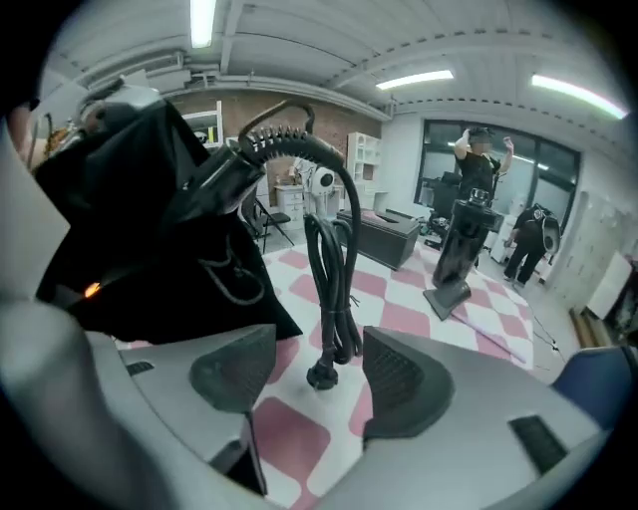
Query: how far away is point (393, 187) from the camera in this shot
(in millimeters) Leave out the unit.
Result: 3430
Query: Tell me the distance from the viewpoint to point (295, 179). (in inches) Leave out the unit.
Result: 108.0
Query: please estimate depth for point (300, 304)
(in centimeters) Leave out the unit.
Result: 25.6
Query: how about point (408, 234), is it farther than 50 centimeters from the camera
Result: No.
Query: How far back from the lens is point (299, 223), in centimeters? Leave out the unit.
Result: 273.9
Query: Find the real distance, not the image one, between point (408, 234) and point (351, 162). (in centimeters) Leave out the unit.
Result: 345.4
